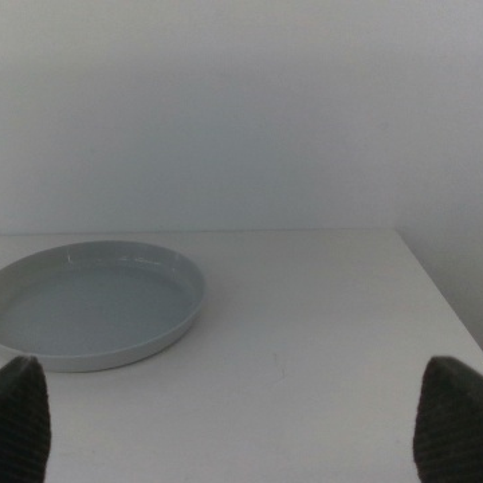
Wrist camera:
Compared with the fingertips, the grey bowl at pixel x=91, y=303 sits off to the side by 4 in left.
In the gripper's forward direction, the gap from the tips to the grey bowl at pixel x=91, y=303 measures 14 in.
